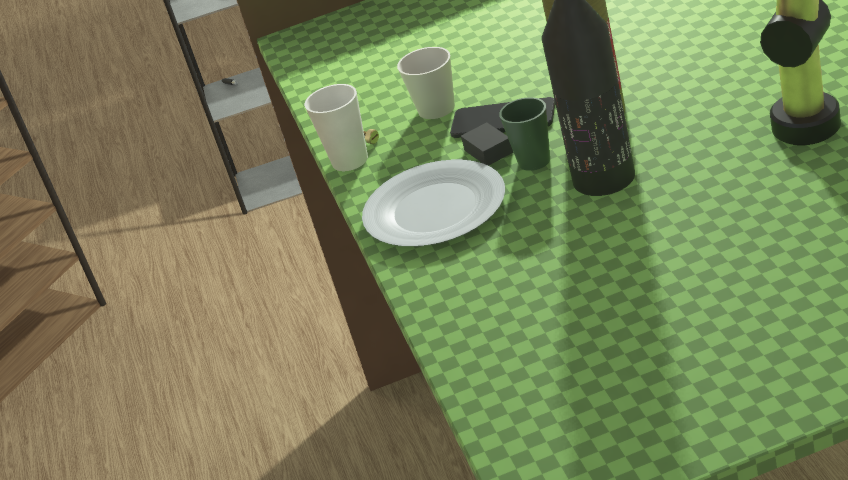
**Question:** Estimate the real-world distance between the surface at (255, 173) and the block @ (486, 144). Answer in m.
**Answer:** Straight line: 1.93 metres.

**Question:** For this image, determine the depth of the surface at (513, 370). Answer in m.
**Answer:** 1.82 metres.

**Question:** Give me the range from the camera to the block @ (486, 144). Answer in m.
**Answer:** It's roughly 2.20 metres from the lens.

